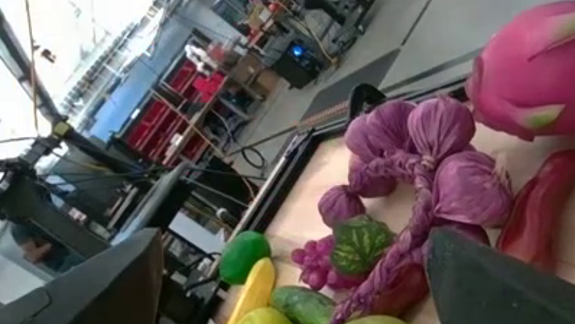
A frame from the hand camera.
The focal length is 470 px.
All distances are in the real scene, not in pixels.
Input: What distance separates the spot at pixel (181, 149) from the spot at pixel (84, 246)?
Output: 3.498 m
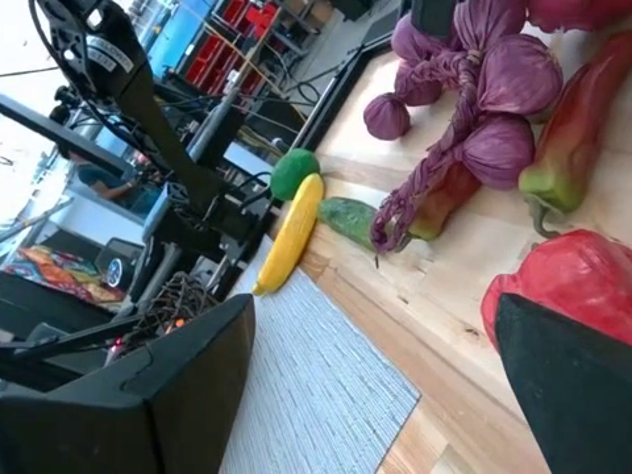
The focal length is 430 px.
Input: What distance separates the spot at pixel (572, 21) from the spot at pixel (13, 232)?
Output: 4.227 m
